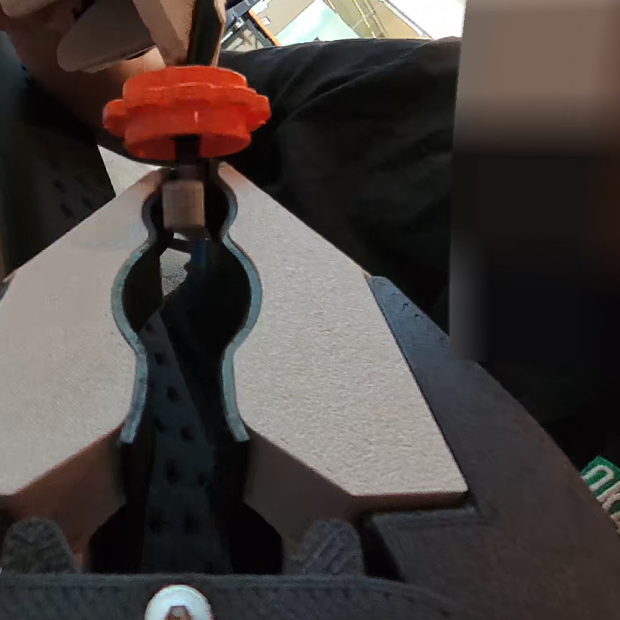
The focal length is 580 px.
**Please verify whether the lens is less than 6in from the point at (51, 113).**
No

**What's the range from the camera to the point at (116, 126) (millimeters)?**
122mm

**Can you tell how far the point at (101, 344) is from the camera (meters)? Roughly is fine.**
0.08m

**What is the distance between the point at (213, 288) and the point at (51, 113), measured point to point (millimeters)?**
167mm

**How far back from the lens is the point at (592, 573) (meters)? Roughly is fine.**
0.07m

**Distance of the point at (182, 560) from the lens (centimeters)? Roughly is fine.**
23cm

